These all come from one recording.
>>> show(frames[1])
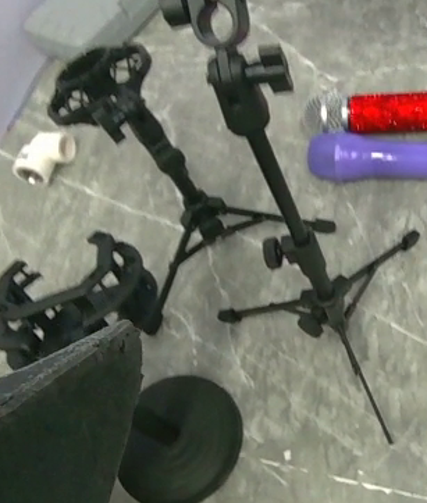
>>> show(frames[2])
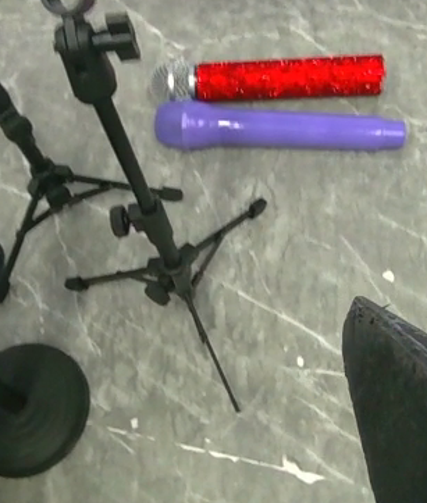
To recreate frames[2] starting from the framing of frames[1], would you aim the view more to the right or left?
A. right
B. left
A
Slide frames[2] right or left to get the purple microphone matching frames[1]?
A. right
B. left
A
